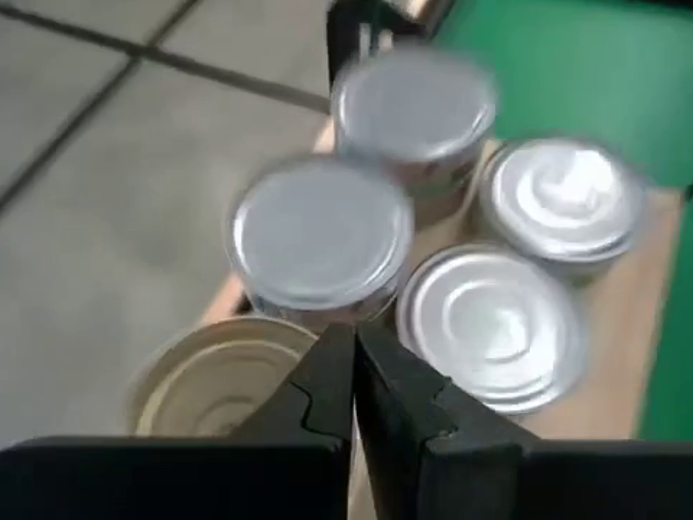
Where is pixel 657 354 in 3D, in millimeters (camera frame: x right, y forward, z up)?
(183, 286, -56)

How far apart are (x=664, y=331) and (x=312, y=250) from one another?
0.23 metres

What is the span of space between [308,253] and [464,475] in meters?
0.16

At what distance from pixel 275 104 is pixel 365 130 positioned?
1.43 metres

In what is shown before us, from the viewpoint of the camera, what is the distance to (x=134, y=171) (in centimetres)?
146.3

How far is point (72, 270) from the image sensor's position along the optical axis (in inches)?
51.01

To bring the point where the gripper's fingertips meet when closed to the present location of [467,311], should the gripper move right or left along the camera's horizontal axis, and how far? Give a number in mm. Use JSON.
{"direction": "right", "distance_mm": 55}

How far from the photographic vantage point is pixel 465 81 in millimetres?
249

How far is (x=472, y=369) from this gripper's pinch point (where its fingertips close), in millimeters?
122

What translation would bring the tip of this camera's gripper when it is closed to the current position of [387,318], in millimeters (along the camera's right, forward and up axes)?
(18, 126, -9)

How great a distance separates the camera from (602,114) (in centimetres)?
37.7

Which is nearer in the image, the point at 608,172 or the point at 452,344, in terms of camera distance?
the point at 452,344

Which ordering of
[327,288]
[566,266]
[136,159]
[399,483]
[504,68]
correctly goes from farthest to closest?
[136,159]
[504,68]
[566,266]
[327,288]
[399,483]

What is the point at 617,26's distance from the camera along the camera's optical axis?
42.5 centimetres

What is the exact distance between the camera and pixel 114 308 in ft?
4.05

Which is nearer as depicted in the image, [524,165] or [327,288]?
[327,288]

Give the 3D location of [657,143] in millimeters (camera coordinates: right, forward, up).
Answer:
(229, 360, 86)

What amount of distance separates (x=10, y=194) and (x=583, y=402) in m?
1.74

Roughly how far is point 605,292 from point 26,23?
243.3 cm

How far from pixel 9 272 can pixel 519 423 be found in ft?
4.99

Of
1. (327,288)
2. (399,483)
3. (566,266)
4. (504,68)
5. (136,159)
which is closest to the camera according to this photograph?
(399,483)

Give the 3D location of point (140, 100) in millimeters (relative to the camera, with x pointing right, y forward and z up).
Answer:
(-736, 1617, 570)

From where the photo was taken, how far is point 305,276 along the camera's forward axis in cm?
20.1

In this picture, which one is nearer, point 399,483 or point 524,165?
point 399,483

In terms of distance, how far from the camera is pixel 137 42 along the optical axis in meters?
1.77

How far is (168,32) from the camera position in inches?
70.62

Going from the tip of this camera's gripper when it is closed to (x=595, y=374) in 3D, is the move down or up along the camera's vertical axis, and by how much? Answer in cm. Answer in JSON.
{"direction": "down", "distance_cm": 3.7}
